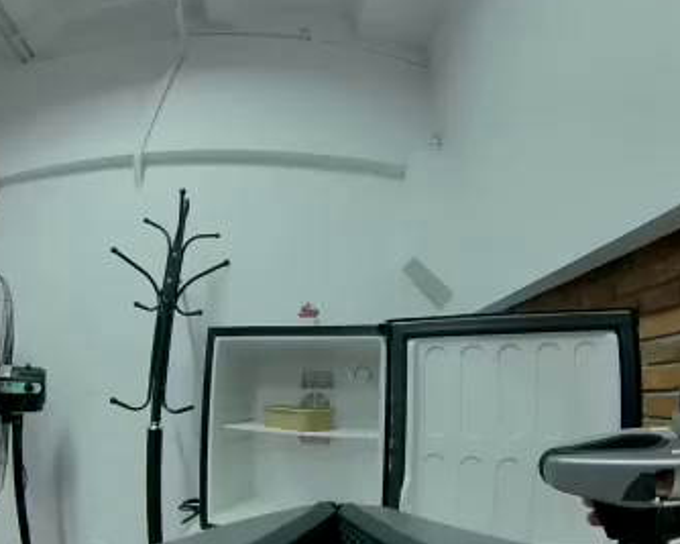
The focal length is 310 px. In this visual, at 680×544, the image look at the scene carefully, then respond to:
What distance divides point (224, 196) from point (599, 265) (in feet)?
4.466

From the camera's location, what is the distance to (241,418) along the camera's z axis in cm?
68.1

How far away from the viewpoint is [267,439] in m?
0.727

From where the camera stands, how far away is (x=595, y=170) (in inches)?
24.30

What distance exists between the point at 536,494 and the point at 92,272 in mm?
1613

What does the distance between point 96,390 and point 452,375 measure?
1266mm

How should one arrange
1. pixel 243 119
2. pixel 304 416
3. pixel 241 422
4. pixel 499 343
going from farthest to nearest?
pixel 243 119 > pixel 241 422 > pixel 304 416 > pixel 499 343

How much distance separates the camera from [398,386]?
19.10 inches

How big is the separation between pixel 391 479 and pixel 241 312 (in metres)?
0.874

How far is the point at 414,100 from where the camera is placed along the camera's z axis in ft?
5.441

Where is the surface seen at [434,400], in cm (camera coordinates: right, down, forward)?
(15.7, 20.3, 45.7)

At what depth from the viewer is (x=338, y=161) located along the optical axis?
1.441 metres

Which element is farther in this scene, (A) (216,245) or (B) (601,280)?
(A) (216,245)

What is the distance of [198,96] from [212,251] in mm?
895

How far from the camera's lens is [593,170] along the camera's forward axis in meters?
0.625

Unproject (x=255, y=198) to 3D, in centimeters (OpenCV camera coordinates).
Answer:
(-36.0, -32.6, 134.6)

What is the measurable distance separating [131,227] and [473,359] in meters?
1.404

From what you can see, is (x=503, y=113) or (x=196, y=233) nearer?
(x=503, y=113)

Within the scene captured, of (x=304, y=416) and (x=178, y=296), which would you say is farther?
(x=178, y=296)

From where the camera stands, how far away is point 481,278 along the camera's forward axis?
105.5 centimetres

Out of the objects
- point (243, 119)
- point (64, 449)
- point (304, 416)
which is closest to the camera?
point (304, 416)

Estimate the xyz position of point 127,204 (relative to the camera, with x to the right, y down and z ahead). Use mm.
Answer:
(-946, -351, 1269)

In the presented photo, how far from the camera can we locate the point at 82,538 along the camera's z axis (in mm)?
693
